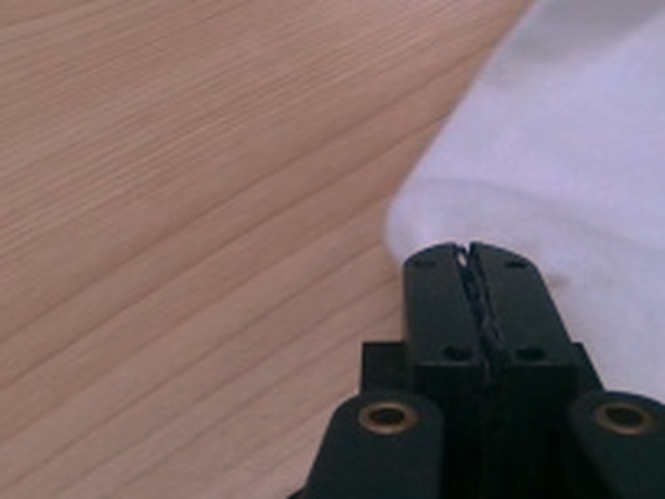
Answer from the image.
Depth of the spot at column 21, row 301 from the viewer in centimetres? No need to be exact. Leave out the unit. 16
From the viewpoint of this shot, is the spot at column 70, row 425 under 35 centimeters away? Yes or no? yes
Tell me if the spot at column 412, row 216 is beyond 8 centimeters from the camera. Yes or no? yes
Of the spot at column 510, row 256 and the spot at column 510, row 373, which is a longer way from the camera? spot at column 510, row 256
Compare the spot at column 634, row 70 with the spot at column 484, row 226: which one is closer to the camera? spot at column 484, row 226
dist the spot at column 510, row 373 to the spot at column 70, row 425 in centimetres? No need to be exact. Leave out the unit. 10
